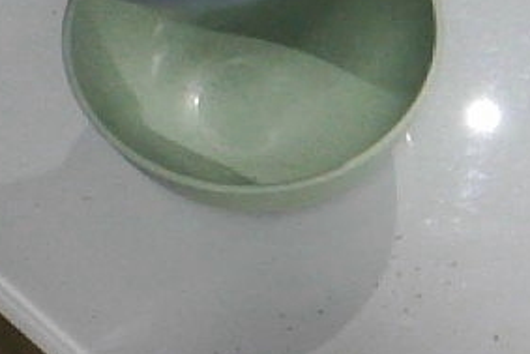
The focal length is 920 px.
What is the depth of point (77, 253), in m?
0.355
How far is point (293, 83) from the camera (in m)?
0.373
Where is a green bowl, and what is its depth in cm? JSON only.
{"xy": [263, 105], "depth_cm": 37.0}
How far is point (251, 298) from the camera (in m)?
0.348
